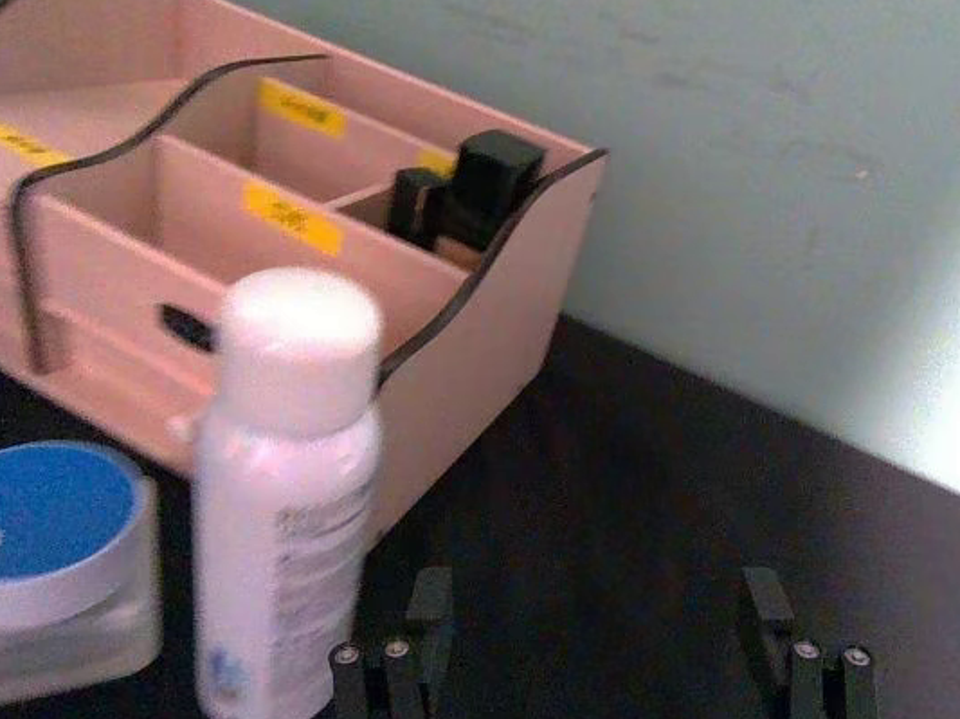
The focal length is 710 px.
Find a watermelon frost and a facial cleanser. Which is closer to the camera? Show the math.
Watermelon frost: pixel (63, 555), depth ≈ 19.1 cm
Facial cleanser: pixel (283, 494), depth ≈ 16.4 cm
Compare the depths: 16.4 < 19.1
Closer: facial cleanser
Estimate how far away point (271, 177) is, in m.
0.37
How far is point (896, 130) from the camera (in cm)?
38.5
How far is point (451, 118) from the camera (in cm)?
37.0
